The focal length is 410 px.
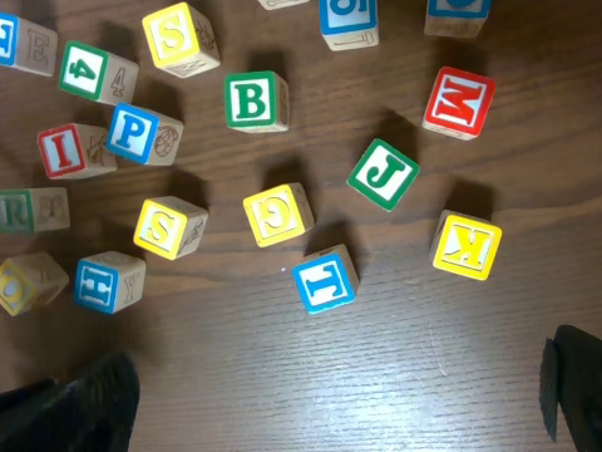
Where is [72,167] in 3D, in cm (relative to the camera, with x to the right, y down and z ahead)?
(-14.3, -3.7, 26.5)

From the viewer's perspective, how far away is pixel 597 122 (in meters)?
0.217

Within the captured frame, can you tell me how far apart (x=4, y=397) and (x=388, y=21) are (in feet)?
1.124

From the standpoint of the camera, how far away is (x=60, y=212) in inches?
11.73

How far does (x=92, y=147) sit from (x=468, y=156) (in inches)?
9.29

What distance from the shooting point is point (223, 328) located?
288mm

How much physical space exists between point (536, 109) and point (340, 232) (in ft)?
0.446

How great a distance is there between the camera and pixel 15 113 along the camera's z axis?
30.6 cm

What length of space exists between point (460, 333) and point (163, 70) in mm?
257

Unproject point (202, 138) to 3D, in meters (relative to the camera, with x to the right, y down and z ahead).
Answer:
(-0.065, -0.058, 0.274)

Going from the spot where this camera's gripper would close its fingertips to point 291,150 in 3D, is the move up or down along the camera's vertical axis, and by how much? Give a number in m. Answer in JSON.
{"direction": "up", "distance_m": 0.083}

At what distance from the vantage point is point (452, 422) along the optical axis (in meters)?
0.258

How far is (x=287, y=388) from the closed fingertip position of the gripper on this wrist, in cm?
20.4

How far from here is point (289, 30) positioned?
0.252 m

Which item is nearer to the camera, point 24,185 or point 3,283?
point 3,283

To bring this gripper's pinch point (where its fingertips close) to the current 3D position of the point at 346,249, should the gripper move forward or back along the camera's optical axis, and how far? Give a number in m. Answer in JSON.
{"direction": "forward", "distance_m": 0.161}

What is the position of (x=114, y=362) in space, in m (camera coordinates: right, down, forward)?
(-0.040, 0.029, 0.091)

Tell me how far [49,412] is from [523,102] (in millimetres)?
252

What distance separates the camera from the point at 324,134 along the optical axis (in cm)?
25.5

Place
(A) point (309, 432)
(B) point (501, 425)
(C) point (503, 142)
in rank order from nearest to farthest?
(C) point (503, 142)
(B) point (501, 425)
(A) point (309, 432)

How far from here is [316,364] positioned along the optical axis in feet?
0.903

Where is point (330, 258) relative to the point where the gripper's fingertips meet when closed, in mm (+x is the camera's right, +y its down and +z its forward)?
(10, -16, 138)

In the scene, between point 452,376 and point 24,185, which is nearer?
point 452,376

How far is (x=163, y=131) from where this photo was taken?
0.255 metres

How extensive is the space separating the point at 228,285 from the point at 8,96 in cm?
21.1

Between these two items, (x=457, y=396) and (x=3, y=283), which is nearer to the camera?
(x=457, y=396)

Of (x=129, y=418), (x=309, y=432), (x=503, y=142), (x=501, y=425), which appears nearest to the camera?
(x=129, y=418)
